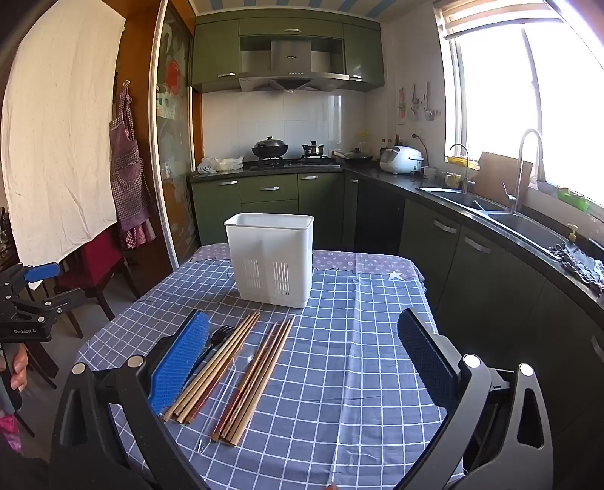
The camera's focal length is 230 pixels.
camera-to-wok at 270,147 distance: 182.8 centimeters
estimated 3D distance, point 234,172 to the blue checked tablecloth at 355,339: 176.7 centimeters
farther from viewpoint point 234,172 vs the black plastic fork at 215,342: point 234,172
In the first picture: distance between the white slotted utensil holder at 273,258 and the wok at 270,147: 170.3 centimeters
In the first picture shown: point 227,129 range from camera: 200.7 centimeters
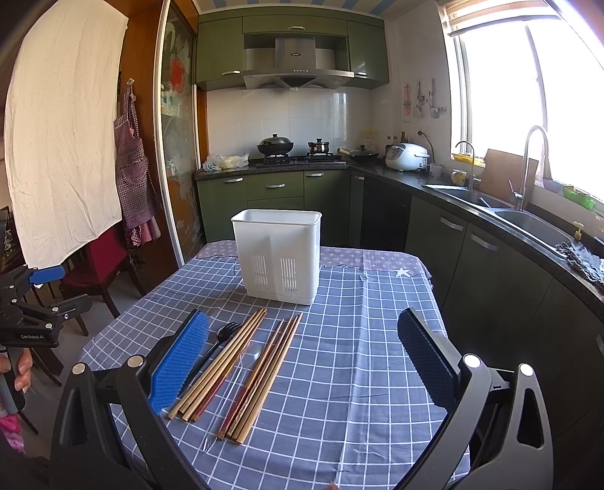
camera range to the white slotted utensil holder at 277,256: 37.8 centimeters
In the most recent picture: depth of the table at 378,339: 32.8 centimeters
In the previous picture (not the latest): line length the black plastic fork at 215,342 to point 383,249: 124.1 centimeters
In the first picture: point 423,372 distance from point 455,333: 94.3 centimeters
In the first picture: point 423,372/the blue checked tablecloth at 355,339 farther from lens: the blue checked tablecloth at 355,339
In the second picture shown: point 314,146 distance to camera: 195.6 centimeters
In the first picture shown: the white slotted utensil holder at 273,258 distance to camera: 37.7 centimeters
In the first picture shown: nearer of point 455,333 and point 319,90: point 455,333
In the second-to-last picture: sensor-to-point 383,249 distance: 137.9 centimeters
